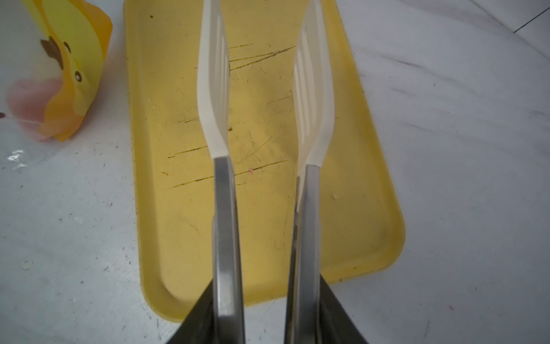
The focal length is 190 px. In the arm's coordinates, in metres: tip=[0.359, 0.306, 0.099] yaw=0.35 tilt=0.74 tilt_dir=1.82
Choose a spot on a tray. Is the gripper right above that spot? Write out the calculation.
Tray: pixel (357, 208)
Going straight down, the gripper lands at: (260, 259)
Offset right in the image ≈ 0.089 m
Offset up in the image ≈ 0.041 m
Image right, in the arm's axes = (cos(yaw), sin(yaw)) = (cos(0.35), sin(0.35)) = (0.939, 0.343)
Image up, in the arm's axes = (-sin(yaw), cos(yaw)) = (-0.343, 0.939)
Move = offset right * image right + offset up * image up = 0.089 * (0.939, 0.343) + 0.041 * (-0.343, 0.939) = (0.070, 0.069) m
New position = tip + move = (0.359, 0.306) + (0.070, 0.069) = (0.429, 0.375) m
Length of the move = sqrt(0.070^2 + 0.069^2) = 0.098 m
Lined up (within 0.02 m)? 0.098 >= 0.02, so no
